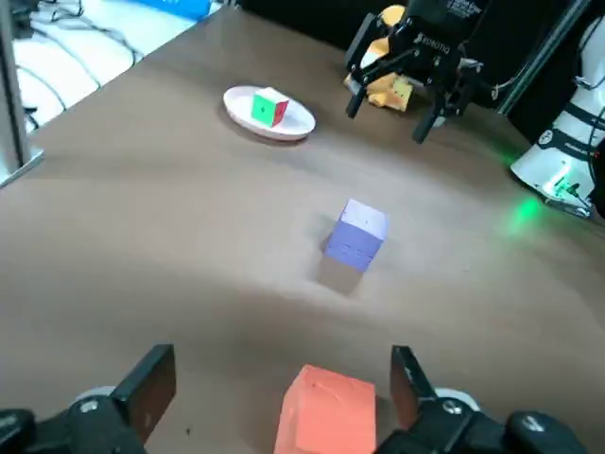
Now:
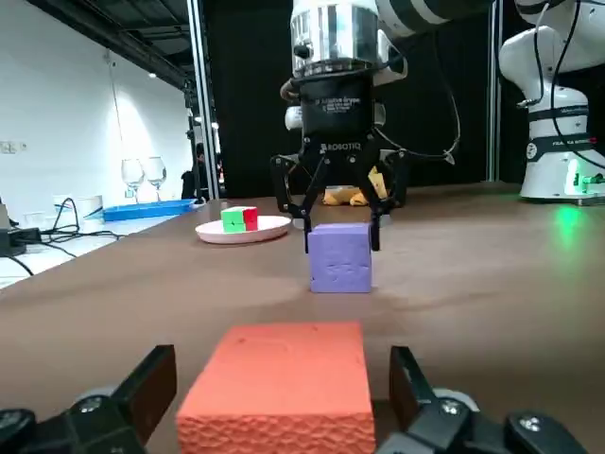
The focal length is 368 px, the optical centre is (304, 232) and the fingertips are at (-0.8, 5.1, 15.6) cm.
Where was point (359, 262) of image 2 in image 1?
[368, 253]
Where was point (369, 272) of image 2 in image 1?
[370, 261]
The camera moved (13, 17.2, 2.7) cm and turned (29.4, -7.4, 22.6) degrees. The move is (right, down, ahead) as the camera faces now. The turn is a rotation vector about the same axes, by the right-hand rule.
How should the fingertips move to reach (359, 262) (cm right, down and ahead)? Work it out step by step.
Same point in image 1: (368, 253)
Lens distortion: small
With the camera's turn undone = (368, 253) rotated by (-29.4, 7.4, -22.6) degrees = (479, 421)
Shift in y = 421 − 262 = 159 px
Pixels from centre = 421 − 232 = 189 px
Depth = (focal length × move down − pixels from centre × move ahead) / shift = (368 × 17.2 − 189 × 2.7) / 159 = (6329.6 − 510.3) / 159 = 5819.3 / 159 = 36.6 cm
Right of the camera = (x − centre x) × depth / focal length = (359 − 304) × 36.6 / 368 = 5.5 cm
Down from the camera = (y − centre y) × depth / focal length = (262 − 232) × 36.6 / 368 = 3.0 cm
From the fingertips = (right, down, depth) − fingertips = (5.5, 3.0, 36.6) − (-0.8, 5.1, 15.6) = (6.3, -2.1, 21.0) cm
Between the fingers? no
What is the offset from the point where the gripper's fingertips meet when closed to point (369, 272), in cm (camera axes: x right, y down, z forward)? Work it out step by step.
Same point in image 1: (370, 261)
Lens distortion: small
With the camera's turn undone = (370, 261) rotated by (-29.4, 7.4, -22.6) degrees = (487, 431)
Shift in y = 431 − 272 = 159 px
Pixels from centre = 431 − 232 = 199 px
Depth = (focal length × move down − pixels from centre × move ahead) / shift = (368 × 17.2 − 199 × 2.7) / 159 = (6329.6 − 537.3) / 159 = 5792.3 / 159 = 36.4 cm
Right of the camera = (x − centre x) × depth / focal length = (369 − 304) × 36.4 / 368 = 6.4 cm
Down from the camera = (y − centre y) × depth / focal length = (272 − 232) × 36.4 / 368 = 4.0 cm
From the fingertips = (right, down, depth) − fingertips = (6.4, 4.0, 36.4) − (-0.8, 5.1, 15.6) = (7.2, -1.1, 20.8) cm
Between the fingers? no
